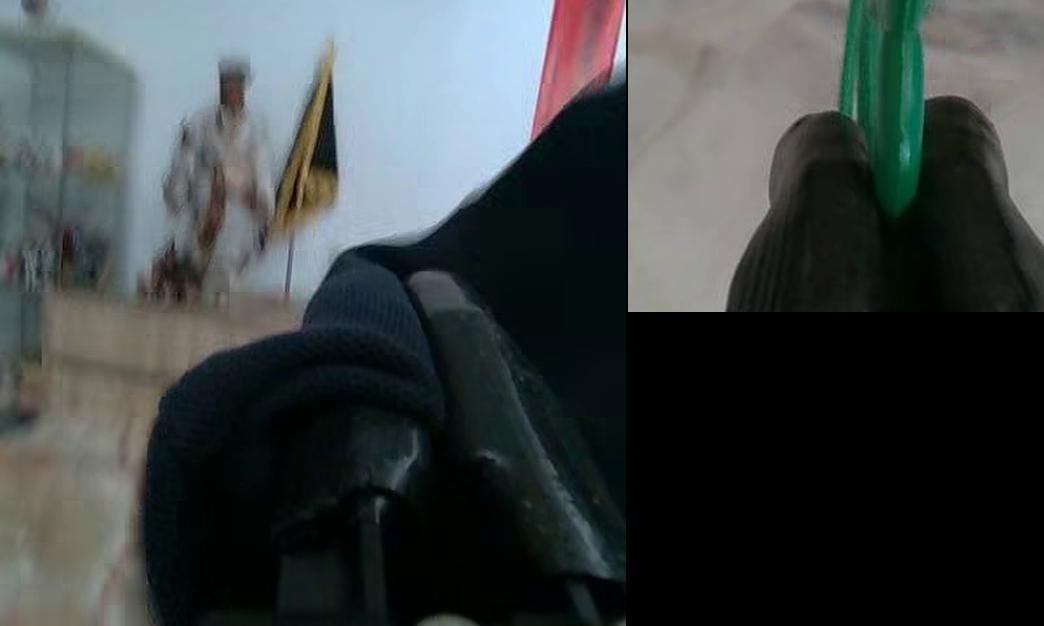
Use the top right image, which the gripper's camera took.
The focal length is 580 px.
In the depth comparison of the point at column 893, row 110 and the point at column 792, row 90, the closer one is the point at column 893, row 110.
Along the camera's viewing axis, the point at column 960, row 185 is 2.6 inches out.
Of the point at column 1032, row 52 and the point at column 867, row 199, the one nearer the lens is the point at column 867, row 199.
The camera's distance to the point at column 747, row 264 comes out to 2.7 inches.
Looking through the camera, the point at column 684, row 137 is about 30.3 inches away.
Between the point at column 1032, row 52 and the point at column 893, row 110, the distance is 31.7 inches.
